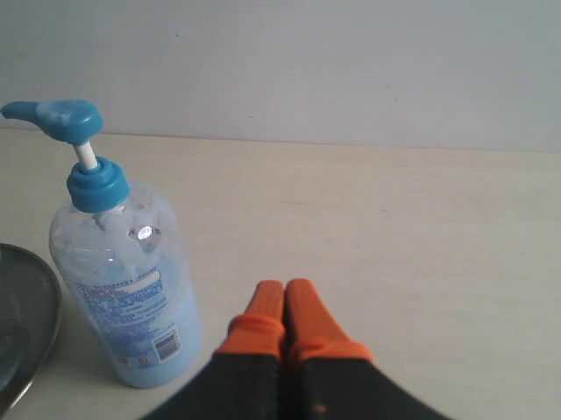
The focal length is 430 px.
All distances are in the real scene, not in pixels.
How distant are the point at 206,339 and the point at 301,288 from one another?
1.125 ft

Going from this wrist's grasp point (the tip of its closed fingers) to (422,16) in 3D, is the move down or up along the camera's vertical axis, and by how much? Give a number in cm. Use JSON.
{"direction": "up", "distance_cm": 24.9}

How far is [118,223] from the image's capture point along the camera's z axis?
0.284 m

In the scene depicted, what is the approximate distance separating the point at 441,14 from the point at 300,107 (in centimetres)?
21.6

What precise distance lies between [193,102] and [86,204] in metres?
0.399

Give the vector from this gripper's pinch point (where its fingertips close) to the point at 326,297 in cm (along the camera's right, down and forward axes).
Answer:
(4.9, 7.7, 33.7)

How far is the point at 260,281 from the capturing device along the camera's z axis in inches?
18.54

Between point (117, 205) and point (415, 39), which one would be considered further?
point (415, 39)

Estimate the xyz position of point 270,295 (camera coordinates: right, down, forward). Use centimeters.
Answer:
(-0.2, 2.5, 10.5)

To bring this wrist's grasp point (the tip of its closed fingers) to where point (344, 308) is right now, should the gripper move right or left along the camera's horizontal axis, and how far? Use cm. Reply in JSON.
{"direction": "right", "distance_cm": 6.6}

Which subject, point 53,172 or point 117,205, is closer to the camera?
point 117,205

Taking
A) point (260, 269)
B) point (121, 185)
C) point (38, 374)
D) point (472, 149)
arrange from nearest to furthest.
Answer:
point (121, 185), point (38, 374), point (260, 269), point (472, 149)

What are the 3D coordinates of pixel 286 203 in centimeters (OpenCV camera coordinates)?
(1.0, 1.4, 57.0)

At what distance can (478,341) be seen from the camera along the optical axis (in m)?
0.418

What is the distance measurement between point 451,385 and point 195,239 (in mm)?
310

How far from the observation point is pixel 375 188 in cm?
59.0

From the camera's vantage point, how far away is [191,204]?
1.873 ft

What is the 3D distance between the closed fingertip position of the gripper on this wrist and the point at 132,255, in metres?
0.195

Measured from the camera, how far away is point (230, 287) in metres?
0.468

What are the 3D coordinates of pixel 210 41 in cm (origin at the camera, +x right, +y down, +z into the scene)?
(-9.1, -20.3, 58.2)

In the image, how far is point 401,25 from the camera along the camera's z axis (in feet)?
1.778

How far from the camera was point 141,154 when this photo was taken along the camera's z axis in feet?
2.155

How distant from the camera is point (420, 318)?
0.438 m

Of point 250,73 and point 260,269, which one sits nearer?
point 260,269

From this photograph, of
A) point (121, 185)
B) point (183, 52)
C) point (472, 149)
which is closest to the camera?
point (121, 185)

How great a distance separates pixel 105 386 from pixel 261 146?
0.392m

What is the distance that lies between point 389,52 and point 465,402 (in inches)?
16.20
